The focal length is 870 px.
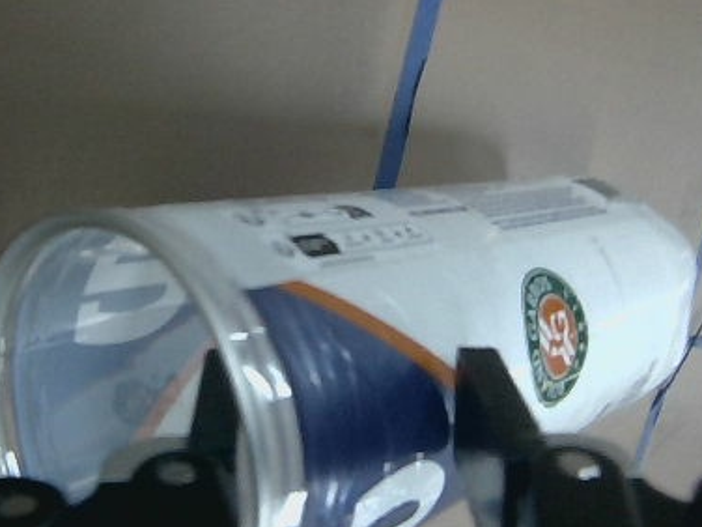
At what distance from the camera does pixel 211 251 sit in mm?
152

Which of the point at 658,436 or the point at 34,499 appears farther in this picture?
the point at 658,436

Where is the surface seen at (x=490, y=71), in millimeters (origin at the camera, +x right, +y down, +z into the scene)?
(45, -62, 283)

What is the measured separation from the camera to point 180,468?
11.2 centimetres

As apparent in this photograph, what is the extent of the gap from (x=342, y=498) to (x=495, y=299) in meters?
0.060

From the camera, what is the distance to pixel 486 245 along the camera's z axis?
0.196 meters

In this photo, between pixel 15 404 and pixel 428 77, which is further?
pixel 428 77

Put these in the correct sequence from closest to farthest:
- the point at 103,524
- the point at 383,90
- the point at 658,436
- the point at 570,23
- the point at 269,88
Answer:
1. the point at 103,524
2. the point at 269,88
3. the point at 383,90
4. the point at 570,23
5. the point at 658,436

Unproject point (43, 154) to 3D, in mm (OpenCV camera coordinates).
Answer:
(-67, -24, 186)

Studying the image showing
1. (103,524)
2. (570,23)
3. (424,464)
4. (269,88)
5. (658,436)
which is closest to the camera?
(103,524)

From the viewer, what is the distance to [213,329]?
139 millimetres

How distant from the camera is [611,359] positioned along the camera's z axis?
0.715 feet

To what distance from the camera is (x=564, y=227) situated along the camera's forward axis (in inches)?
8.75

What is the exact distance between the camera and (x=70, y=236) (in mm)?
171

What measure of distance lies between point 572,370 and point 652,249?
0.199ft

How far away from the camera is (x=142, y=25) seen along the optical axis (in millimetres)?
191

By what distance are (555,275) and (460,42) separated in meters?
0.095

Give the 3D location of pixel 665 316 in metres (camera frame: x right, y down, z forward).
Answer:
(0.085, 0.014, 0.244)

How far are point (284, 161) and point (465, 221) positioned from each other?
58mm

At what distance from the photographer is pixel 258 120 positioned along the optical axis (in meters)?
0.224

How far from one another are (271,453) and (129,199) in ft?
0.300

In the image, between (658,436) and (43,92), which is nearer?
(43,92)

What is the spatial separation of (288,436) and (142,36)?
102mm
